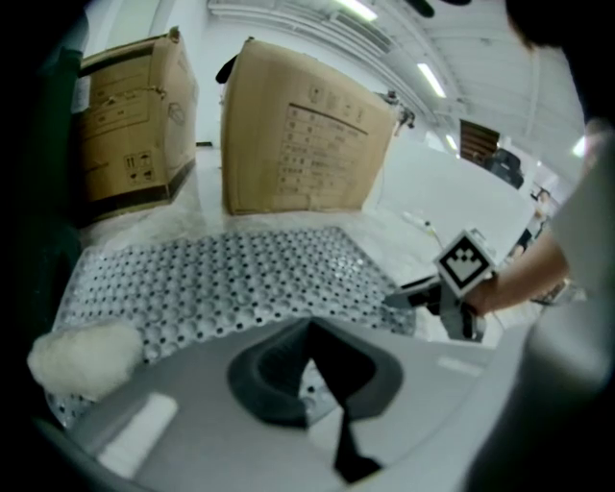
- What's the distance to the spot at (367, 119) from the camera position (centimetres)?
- Approximately 35.3 cm.
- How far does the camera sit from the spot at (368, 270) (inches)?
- About 13.0 in from the camera.
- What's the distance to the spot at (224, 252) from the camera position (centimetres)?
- I'd say 27.0 cm.
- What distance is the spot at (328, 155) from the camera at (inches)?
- Approximately 15.5 in.
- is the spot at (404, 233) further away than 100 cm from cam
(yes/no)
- No.
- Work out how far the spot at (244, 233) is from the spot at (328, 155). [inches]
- Somewhere around 13.0 in.
